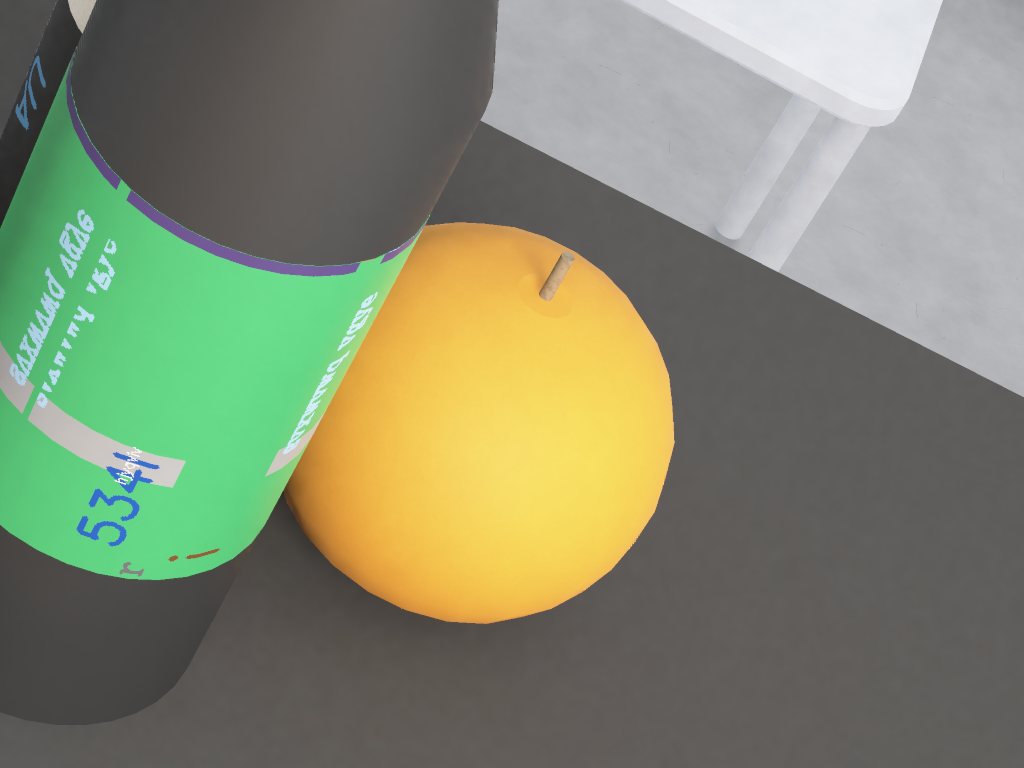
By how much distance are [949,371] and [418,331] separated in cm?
19.3

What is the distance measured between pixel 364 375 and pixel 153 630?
6.0cm

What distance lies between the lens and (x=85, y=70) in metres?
0.502

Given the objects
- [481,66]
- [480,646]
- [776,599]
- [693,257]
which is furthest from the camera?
[693,257]

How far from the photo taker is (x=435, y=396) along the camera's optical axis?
580mm

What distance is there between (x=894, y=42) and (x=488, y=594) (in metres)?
2.126

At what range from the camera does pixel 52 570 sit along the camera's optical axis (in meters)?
0.547

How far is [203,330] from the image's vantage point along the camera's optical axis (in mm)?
508

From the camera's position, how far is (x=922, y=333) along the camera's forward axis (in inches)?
126.54

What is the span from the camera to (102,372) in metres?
0.518

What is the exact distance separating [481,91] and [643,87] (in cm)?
282.0

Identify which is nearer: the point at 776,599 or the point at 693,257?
the point at 776,599

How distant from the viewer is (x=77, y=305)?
1.685 ft

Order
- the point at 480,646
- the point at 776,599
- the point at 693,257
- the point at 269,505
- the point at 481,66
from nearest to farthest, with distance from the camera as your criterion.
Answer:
the point at 481,66
the point at 269,505
the point at 480,646
the point at 776,599
the point at 693,257

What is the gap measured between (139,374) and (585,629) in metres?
0.152

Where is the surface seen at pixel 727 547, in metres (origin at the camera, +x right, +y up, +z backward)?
(0.043, -0.033, -0.673)

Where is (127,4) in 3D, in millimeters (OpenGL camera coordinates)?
(-56, 55, -489)

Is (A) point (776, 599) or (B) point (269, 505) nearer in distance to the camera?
(B) point (269, 505)

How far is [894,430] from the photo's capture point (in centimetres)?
72.0

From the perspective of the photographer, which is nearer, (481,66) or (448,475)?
(481,66)

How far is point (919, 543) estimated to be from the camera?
0.697 meters

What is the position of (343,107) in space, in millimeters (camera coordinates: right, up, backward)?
(-24, 40, -482)

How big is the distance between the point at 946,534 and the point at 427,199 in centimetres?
22.9
